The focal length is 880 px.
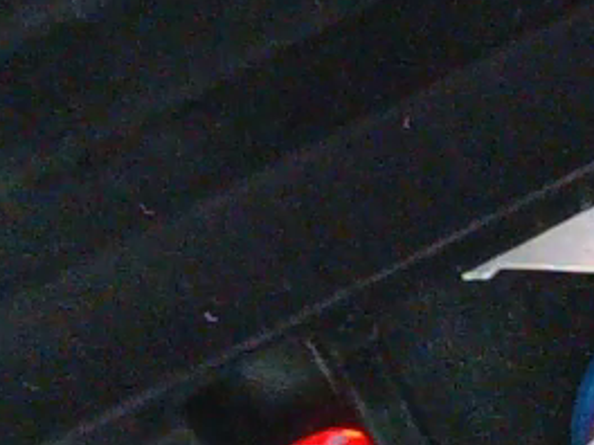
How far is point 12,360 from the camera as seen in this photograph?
0.370ft

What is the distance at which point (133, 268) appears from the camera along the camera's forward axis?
11.6cm

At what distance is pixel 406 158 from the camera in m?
0.114

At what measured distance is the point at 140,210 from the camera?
0.117m

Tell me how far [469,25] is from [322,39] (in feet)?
0.065

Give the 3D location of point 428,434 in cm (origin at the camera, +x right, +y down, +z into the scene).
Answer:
(2.0, 3.2, 13.1)

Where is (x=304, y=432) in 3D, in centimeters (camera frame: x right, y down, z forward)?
(0.1, 3.1, 12.8)

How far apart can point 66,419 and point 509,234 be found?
2.29 inches

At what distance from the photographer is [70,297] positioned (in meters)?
0.116

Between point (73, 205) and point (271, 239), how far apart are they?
2.7 cm

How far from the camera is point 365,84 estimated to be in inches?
4.63

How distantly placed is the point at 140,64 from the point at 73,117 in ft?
0.036

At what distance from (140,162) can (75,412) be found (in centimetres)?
3.3

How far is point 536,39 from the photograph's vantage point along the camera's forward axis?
0.389 feet

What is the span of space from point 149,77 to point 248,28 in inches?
0.55

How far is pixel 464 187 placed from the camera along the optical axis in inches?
4.31

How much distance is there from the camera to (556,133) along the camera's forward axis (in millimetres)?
110

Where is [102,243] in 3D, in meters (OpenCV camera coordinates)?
(-0.026, 0.003, 0.117)
